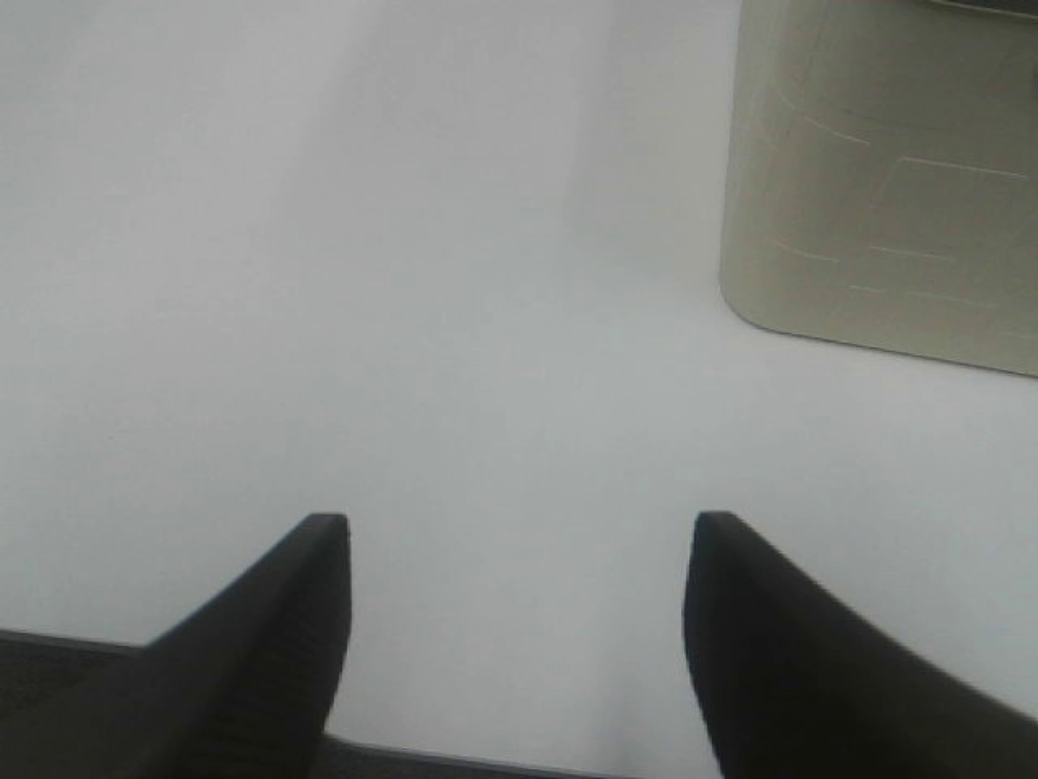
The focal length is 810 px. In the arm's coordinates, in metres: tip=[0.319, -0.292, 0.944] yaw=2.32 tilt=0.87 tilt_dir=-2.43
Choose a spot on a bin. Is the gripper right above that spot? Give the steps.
Bin: at (892, 180)
Spot straight below the gripper: (478, 718)
Offset right in the picture ≈ 0.151 m
Offset up in the picture ≈ 0.178 m
Picture right, in the arm's axes = (cos(yaw), sin(yaw)) = (cos(2.32), sin(2.32)) = (-0.681, 0.732)
Picture up, in the arm's axes = (-sin(yaw), cos(yaw)) = (-0.732, -0.681)
Move = offset right × picture right + offset up × picture up = 0.151 × (-0.681, 0.732) + 0.178 × (-0.732, -0.681) = (-0.233, -0.011) m
Goal = tip + move = (0.319, -0.292) + (-0.233, -0.011) = (0.086, -0.303) m
Distance to move = √((-0.233)² + (-0.011)²) = 0.233 m
Lined up (within 0.02 m)? 0.233 ≥ 0.02, so no
